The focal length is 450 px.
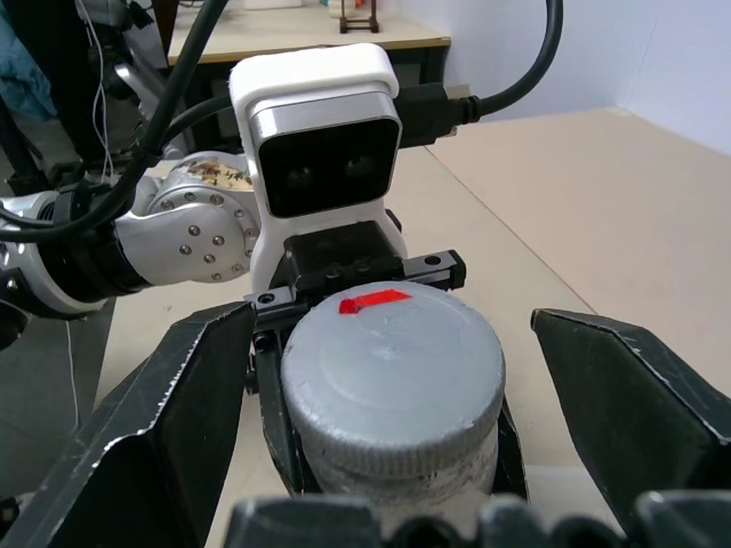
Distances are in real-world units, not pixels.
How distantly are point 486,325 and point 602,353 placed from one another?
0.027m

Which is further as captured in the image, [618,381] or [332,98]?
[332,98]

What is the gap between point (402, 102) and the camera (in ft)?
0.480

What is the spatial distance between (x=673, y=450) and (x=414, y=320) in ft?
0.171

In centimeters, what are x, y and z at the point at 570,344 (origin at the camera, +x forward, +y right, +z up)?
(8.8, 4.1, -1.4)

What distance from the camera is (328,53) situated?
0.415 feet

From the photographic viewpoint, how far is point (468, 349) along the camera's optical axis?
0.095m

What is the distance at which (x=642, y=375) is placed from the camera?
68mm

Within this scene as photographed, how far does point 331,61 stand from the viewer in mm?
125

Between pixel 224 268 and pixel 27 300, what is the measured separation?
0.101m

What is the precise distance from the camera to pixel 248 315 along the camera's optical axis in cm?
9.2

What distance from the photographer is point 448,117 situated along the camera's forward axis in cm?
15.4

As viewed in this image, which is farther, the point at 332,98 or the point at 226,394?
the point at 332,98

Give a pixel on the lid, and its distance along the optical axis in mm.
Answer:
(391, 370), 90 mm

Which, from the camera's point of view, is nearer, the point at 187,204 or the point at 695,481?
the point at 695,481

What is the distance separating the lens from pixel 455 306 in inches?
4.13

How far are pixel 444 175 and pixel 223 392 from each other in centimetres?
55.9

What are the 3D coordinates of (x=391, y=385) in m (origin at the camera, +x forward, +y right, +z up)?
(0.087, 0.006, -0.022)
